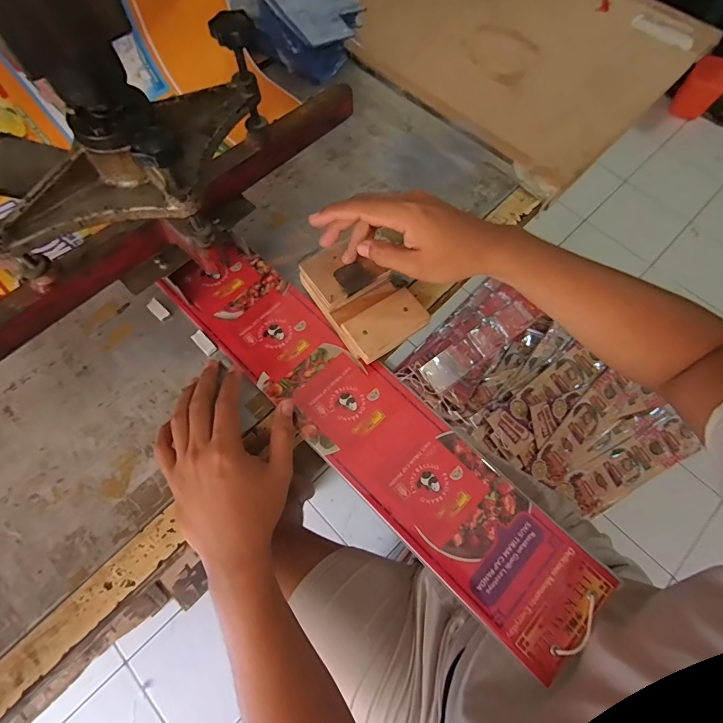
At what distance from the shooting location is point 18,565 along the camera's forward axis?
13.56 inches

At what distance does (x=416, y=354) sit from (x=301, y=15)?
38.87 inches

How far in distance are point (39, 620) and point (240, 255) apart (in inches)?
14.87

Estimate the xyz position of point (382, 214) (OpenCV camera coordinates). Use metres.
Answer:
(0.018, -0.125, 0.350)

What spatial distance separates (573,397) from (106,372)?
3.903ft

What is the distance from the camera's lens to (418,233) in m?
0.35

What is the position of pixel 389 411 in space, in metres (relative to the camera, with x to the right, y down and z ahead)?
(0.027, 0.049, 0.397)

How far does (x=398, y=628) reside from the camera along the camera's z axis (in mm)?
508

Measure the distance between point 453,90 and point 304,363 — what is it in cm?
46.6

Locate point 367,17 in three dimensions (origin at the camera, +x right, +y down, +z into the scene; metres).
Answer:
(0.010, -0.522, 0.623)

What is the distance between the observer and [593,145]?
0.53 m

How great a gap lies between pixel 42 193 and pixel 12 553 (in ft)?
0.98

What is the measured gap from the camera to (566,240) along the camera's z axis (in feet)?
5.65

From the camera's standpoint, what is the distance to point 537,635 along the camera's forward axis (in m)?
0.33

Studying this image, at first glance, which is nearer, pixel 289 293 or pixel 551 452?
pixel 289 293

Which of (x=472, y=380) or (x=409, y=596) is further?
(x=472, y=380)

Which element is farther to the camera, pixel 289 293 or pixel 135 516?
pixel 289 293

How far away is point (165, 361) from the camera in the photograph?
41.9 cm

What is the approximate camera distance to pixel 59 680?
3.418 ft

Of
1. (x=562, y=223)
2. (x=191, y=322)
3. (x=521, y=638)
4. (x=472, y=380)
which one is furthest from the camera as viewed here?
(x=562, y=223)

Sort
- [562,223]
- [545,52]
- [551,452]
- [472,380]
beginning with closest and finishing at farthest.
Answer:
[545,52], [551,452], [472,380], [562,223]

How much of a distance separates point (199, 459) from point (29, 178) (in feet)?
0.89

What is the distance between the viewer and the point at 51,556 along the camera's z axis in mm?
347
